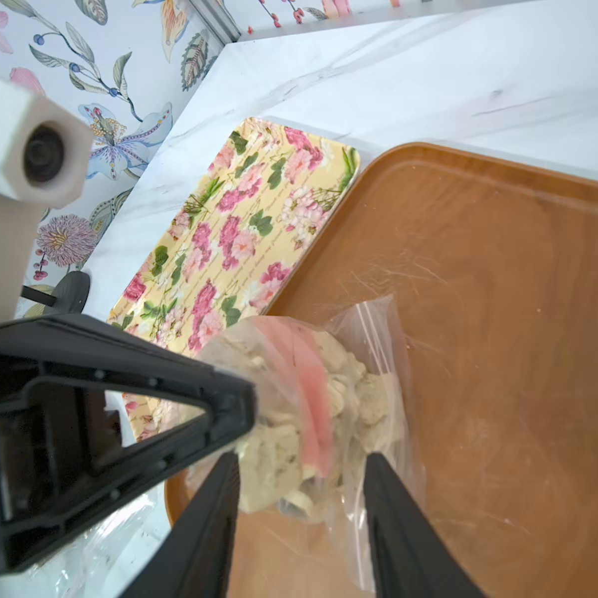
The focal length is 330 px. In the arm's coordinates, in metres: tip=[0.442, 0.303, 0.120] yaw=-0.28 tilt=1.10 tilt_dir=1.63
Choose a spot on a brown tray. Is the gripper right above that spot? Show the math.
Brown tray: pixel (596, 304)
Going straight down, the gripper lands at: (413, 488)
Error right in the image ≈ 0.097 m
Error up in the image ≈ 0.068 m
Image right, in the arm's axes = (cos(yaw), sin(yaw)) = (cos(-0.28), sin(-0.28)) = (0.961, -0.276)
Image up, in the arm's axes = (-sin(yaw), cos(yaw)) = (0.276, 0.961)
Move = error right · image right + error up · image up = 0.097 · (0.961, -0.276) + 0.068 · (0.276, 0.961) = (0.112, 0.039) m
Goal = tip + move = (0.442, 0.303) + (0.112, 0.039) = (0.554, 0.342) m
Distance to move = √(0.112² + 0.039²) = 0.119 m
Lined up (within 0.02 m)? 0.119 ≥ 0.02, so no
